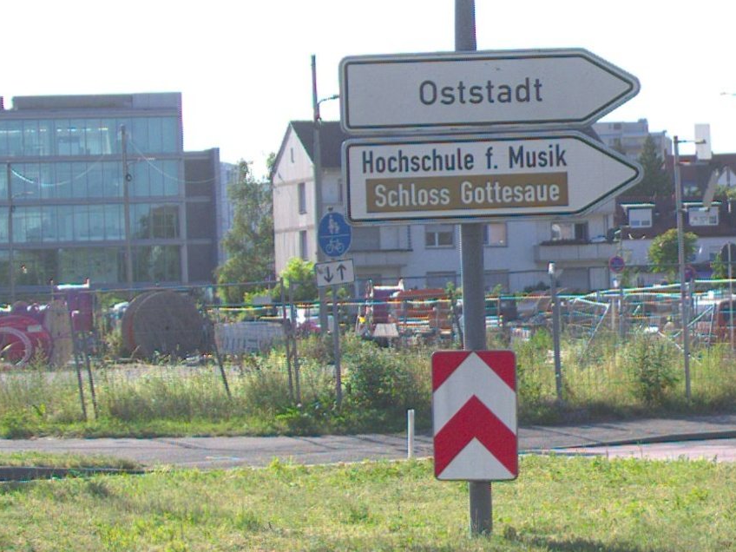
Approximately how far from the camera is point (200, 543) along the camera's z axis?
17.4m

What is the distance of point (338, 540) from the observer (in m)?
16.9

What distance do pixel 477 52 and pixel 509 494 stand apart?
4533 mm

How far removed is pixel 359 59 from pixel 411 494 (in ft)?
16.1

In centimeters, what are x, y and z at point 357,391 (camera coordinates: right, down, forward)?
(-14, 148, 3862)

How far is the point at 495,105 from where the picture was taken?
1731 centimetres

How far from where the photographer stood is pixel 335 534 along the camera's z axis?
1699 centimetres

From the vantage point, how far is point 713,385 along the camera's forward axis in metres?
38.6

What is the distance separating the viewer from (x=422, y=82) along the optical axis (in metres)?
17.4

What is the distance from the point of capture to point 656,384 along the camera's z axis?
38574mm

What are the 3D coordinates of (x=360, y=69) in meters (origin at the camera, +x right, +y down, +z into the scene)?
(-0.04, -1.17, 17.06)

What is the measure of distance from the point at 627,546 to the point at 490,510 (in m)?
3.36

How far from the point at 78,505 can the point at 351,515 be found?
7.52 feet

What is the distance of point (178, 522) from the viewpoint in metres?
18.6

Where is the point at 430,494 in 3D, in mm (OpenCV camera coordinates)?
(447, 1548, 21171)

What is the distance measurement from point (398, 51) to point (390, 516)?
3.33 m

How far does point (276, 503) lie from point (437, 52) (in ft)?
12.8

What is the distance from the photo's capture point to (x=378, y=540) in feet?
55.2
